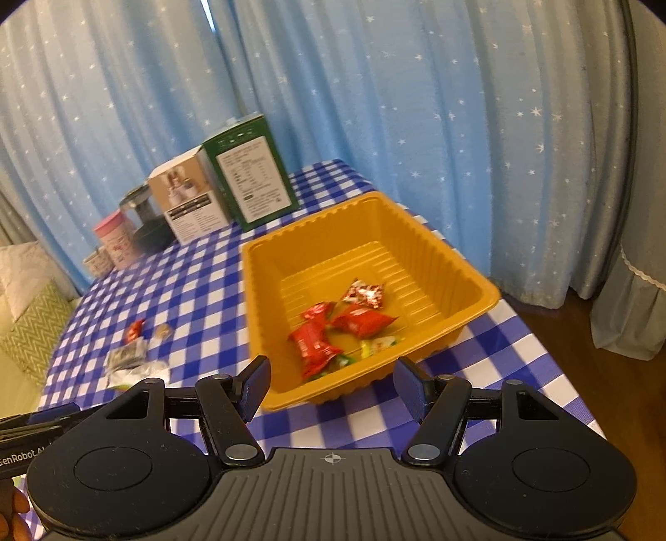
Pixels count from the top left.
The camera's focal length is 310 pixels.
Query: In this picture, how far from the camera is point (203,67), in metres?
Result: approx. 0.60 m
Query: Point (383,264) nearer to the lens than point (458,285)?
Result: no
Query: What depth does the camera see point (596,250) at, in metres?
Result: approx. 0.88 m
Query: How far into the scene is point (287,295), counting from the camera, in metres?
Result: approx. 0.42 m
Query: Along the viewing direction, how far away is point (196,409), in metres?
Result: approx. 0.08 m
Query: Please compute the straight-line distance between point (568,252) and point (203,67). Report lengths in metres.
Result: approx. 1.30 m
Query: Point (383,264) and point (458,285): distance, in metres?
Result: approx. 0.14 m
